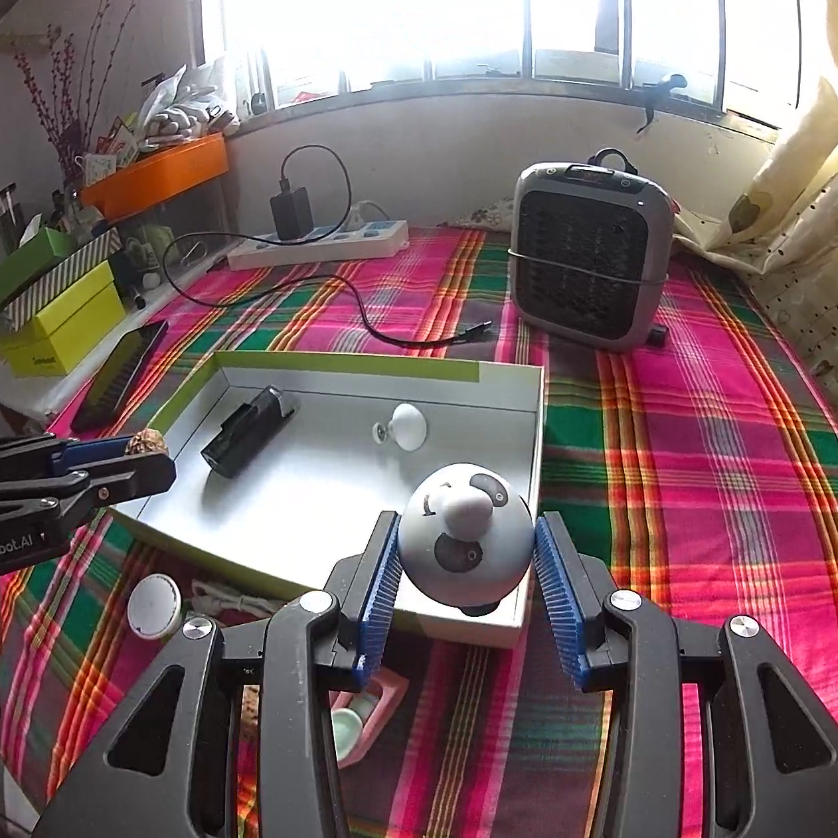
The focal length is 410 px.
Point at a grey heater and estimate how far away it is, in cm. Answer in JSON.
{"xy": [592, 254], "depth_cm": 25.3}
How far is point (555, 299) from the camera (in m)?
0.287
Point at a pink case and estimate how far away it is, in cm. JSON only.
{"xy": [363, 712], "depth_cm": 11.9}
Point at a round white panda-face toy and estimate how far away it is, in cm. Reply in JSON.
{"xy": [466, 546], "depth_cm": 10.4}
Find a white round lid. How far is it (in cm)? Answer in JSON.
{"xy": [154, 606], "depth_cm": 13.1}
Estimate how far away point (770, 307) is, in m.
0.536
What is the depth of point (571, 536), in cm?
19.1
